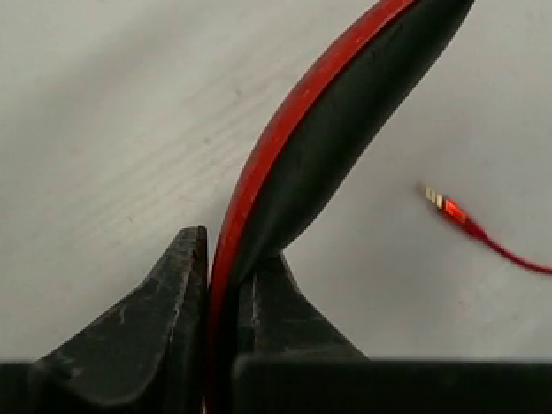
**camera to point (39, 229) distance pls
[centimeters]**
about 27.6 cm

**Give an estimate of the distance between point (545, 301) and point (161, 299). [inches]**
about 9.8 in

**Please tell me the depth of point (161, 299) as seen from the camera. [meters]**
about 0.105 m

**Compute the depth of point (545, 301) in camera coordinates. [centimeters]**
about 31.1 cm

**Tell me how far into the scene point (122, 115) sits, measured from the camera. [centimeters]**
about 28.4 cm

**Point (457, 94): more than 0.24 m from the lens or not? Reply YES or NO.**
YES

